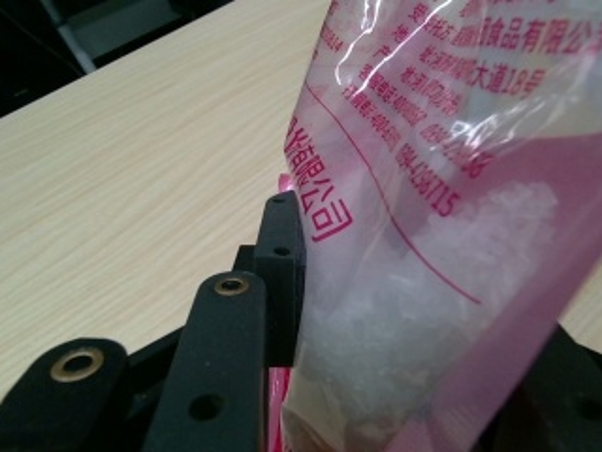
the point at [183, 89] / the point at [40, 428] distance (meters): 0.336
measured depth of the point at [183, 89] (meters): 0.348
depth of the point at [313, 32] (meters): 0.367
